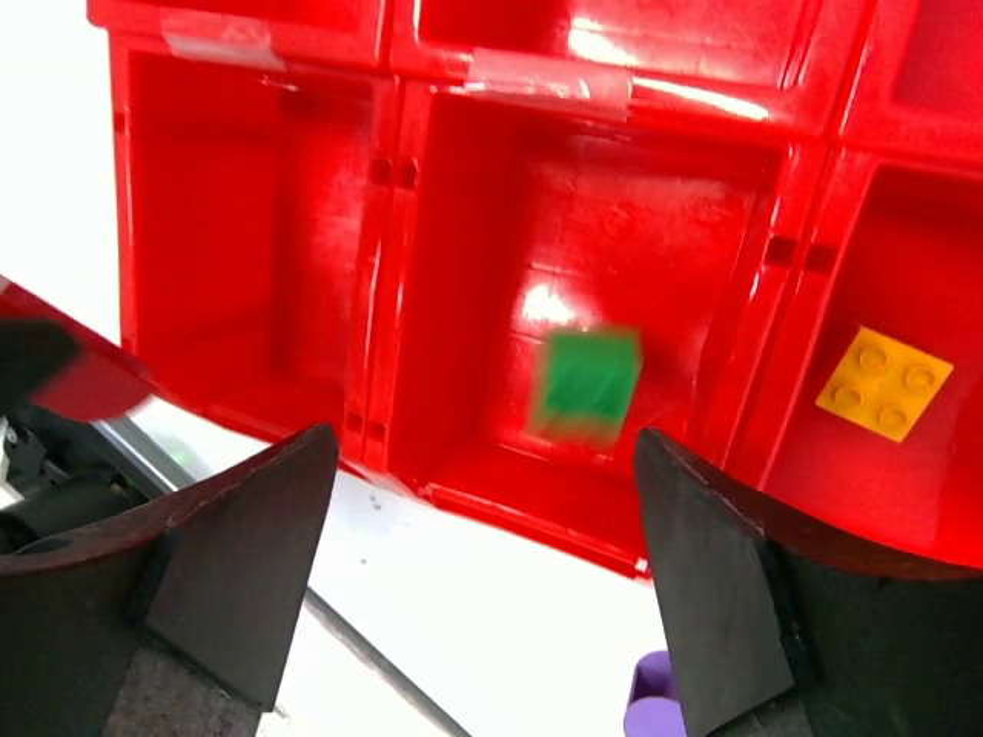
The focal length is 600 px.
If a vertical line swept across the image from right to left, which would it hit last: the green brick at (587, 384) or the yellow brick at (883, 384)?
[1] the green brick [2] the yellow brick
1
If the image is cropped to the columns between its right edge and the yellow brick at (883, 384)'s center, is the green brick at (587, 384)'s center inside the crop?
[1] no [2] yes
1
